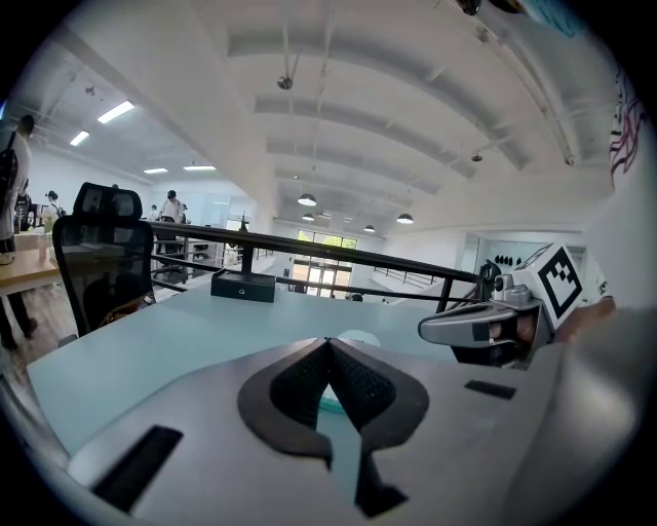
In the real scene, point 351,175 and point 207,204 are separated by 4.67 meters, point to point.
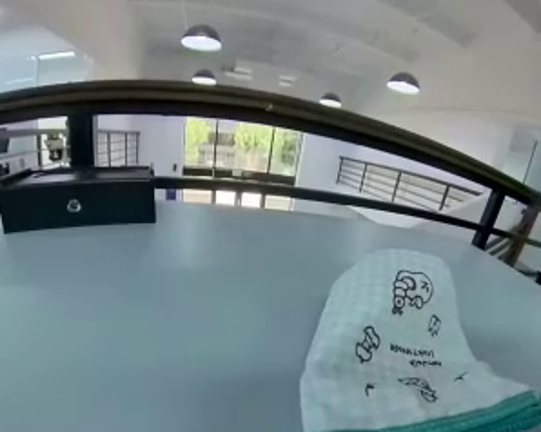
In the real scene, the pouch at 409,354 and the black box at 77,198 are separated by 0.47 meters, point to point.
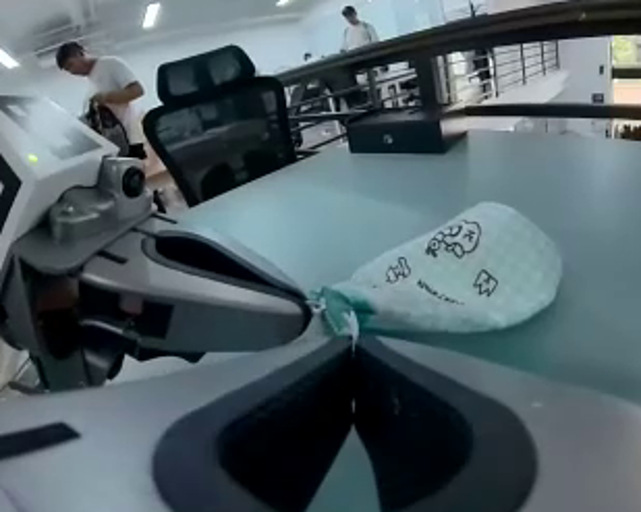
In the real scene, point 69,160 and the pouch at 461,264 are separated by 0.27 meters, point to point.
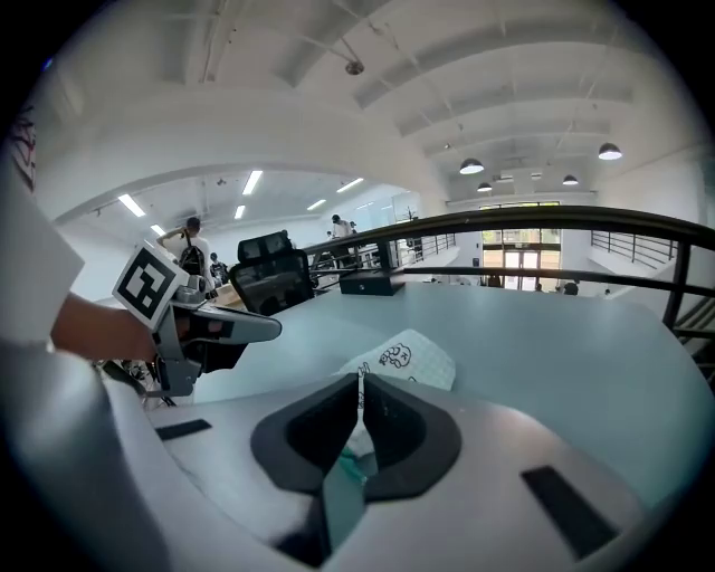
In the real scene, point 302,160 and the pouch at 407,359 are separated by 2.74 meters, point to point.
